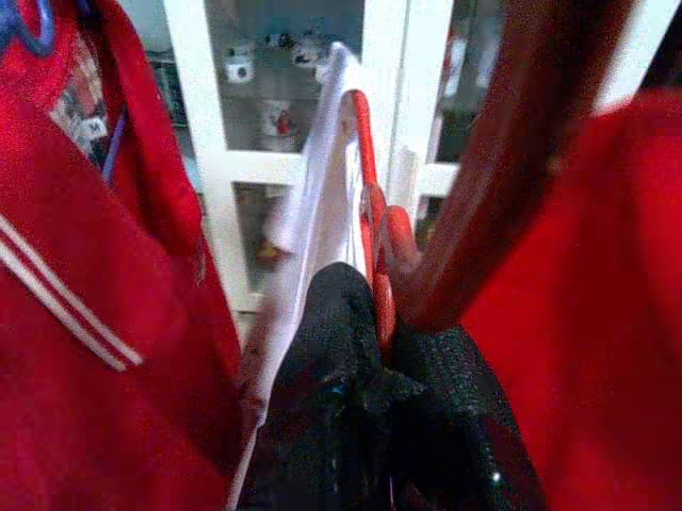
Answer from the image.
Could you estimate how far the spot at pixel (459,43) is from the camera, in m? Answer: About 0.676 metres from the camera.
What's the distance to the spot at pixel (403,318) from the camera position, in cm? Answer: That's 6.2 centimetres.
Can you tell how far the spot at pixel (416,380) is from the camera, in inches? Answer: It's about 2.4 inches away.
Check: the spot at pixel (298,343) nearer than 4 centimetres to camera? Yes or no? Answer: No
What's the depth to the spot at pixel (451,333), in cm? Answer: Around 6.6 centimetres.
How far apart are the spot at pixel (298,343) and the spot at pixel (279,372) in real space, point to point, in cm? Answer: Approximately 0.5 centimetres.
